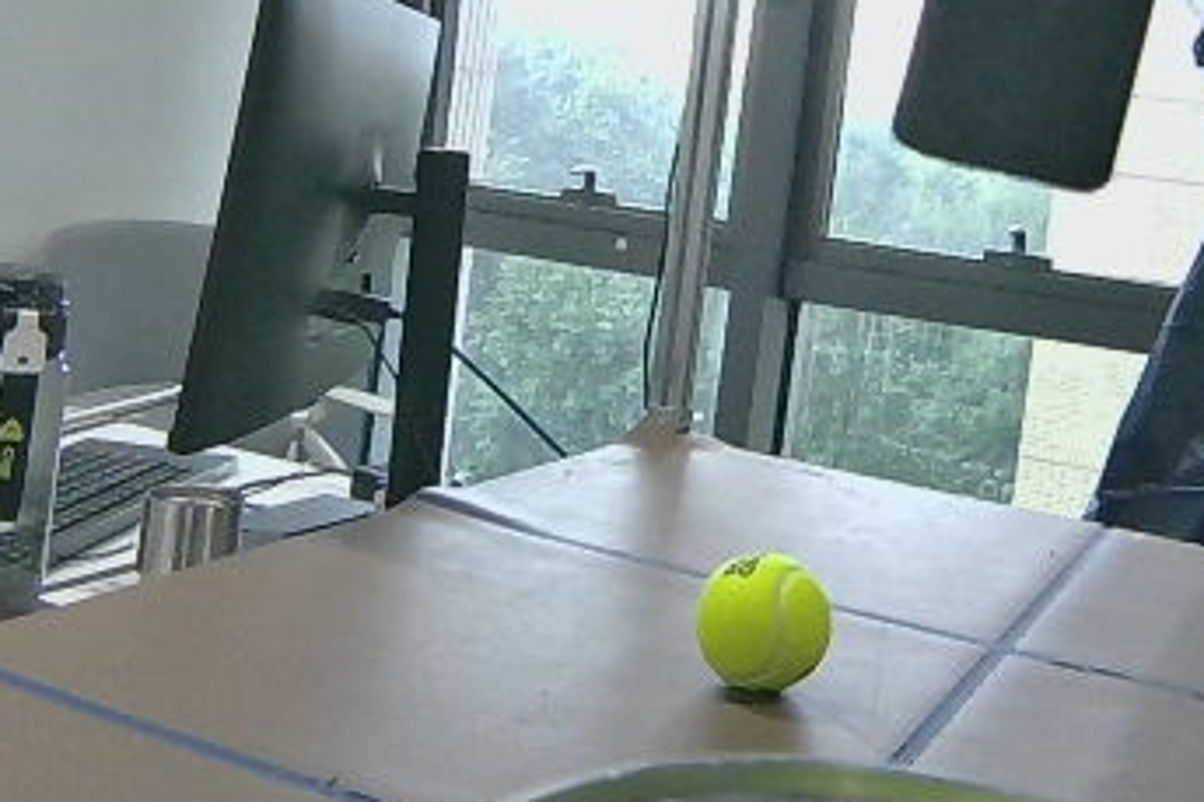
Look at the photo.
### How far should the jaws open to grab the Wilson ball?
2.5 in

